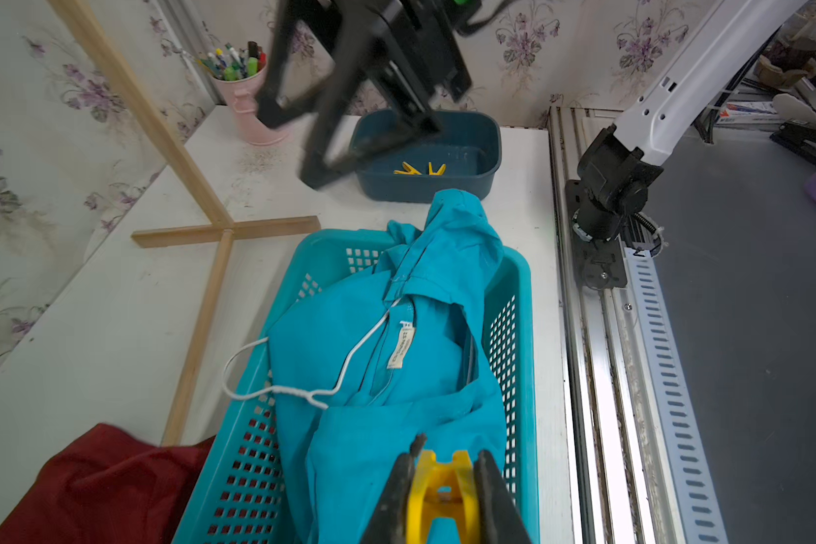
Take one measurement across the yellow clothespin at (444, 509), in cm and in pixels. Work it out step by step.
Actual size ≈ 1.6 cm
Edges: (406, 509), (479, 509)
Apparent size = 479 - 406 = 73 px
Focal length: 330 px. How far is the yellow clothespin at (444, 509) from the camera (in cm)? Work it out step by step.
Depth = focal length * actual size / apparent size = 330 * 1.6 / 73 = 7.2 cm
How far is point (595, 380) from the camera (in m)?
0.406
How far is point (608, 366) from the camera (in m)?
0.415
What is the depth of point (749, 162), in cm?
61.1
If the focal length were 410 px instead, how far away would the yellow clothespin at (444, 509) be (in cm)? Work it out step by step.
Depth = focal length * actual size / apparent size = 410 * 1.6 / 73 = 9.0 cm
